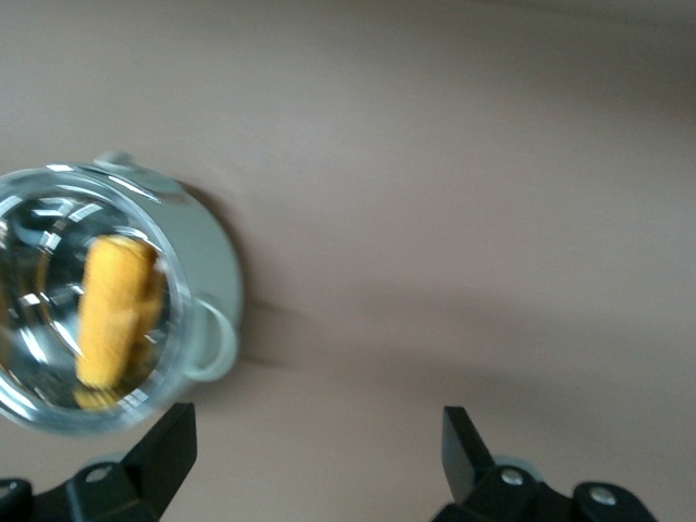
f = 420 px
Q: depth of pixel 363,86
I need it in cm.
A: Approximately 44.3 cm
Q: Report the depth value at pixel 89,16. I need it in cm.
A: Approximately 47.2 cm
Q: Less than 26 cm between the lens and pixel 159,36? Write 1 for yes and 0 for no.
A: 0
